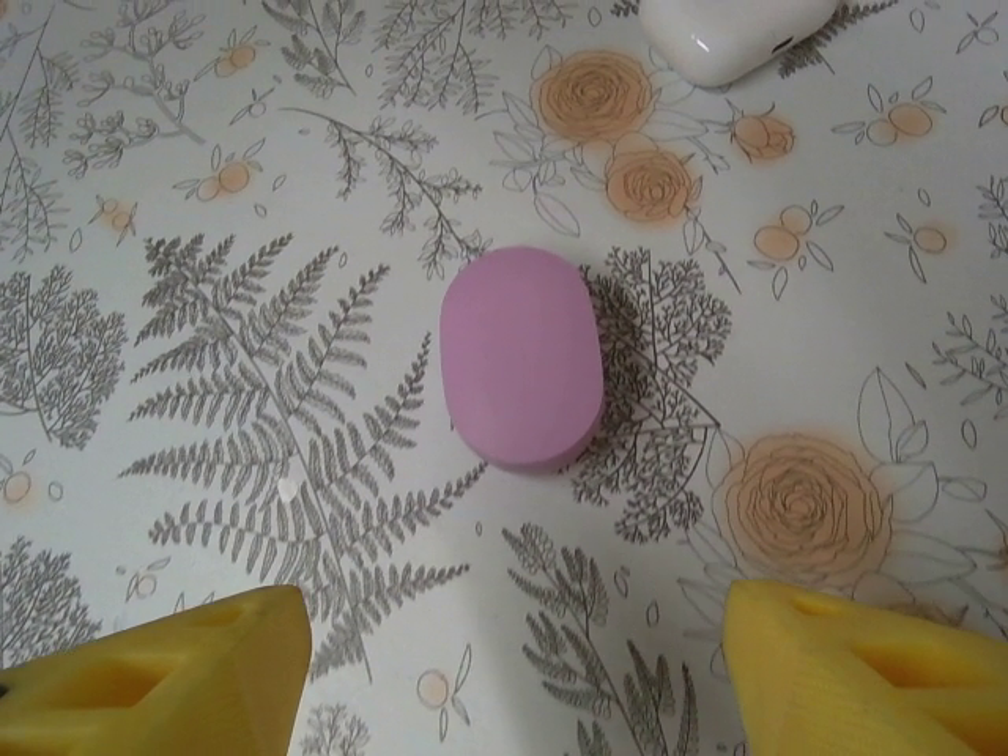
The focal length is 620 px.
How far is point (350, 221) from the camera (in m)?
0.20
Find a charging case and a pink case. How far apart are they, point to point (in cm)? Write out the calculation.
Charging case: pixel (712, 40), depth ≈ 18.8 cm
Pink case: pixel (520, 334), depth ≈ 15.6 cm
Offset in the image plane ≈ 11.1 cm
Depth offset = 18.8 - 15.6 = 3.2 cm
Total distance = sqrt(offset in the image plane^2 + depth offset^2) = sqrt(11.1^2 + 3.2^2) = 11.6 cm
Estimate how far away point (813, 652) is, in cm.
6.8
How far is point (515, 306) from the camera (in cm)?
15.9
